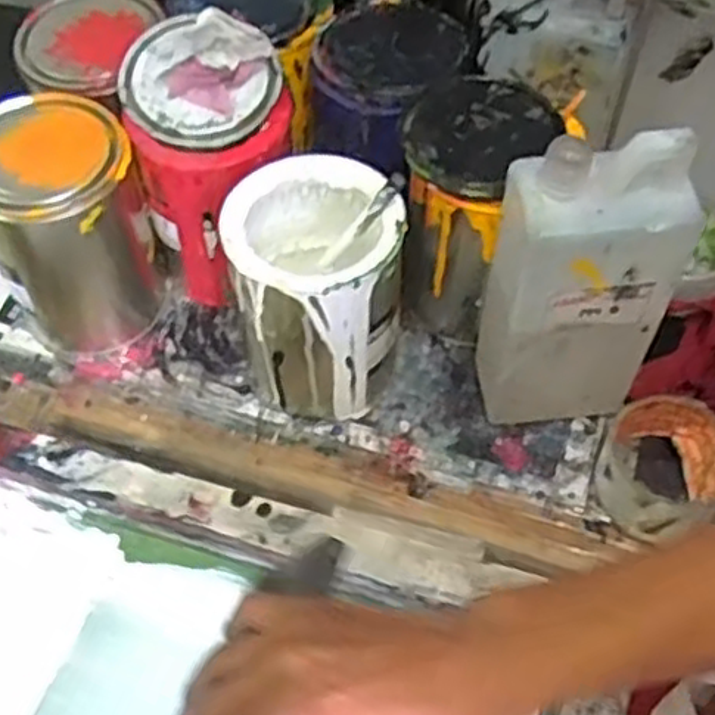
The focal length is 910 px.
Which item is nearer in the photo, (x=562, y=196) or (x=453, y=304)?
(x=562, y=196)

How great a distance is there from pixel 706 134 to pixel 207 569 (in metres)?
0.48

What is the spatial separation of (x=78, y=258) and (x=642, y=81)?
1.315 ft

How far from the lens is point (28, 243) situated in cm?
58.3

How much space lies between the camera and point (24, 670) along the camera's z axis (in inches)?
20.53

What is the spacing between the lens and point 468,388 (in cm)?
64.5

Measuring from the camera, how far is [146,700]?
50.7 centimetres

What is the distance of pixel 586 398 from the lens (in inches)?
23.79

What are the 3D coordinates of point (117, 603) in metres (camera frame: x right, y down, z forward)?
(-0.147, 0.151, 0.542)

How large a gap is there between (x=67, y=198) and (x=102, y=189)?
2.3 cm

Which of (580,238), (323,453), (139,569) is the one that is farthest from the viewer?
(323,453)

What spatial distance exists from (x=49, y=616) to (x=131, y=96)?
0.34 metres

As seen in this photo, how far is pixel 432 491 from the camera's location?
60.1 cm

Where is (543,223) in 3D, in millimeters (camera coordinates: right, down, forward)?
(95, -68, 477)

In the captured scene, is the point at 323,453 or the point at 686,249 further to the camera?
the point at 323,453

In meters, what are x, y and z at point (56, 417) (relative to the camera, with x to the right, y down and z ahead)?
(-0.214, 0.043, 0.638)

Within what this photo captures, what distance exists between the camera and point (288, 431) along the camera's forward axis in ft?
2.06

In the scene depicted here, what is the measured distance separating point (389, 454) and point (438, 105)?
0.23m

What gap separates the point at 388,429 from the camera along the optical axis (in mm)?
627

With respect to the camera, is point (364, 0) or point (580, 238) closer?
point (580, 238)

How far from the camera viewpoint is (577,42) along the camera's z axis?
0.57 metres

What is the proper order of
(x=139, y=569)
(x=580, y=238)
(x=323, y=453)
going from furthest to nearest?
(x=323, y=453) → (x=139, y=569) → (x=580, y=238)

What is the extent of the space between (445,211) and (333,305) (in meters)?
0.10
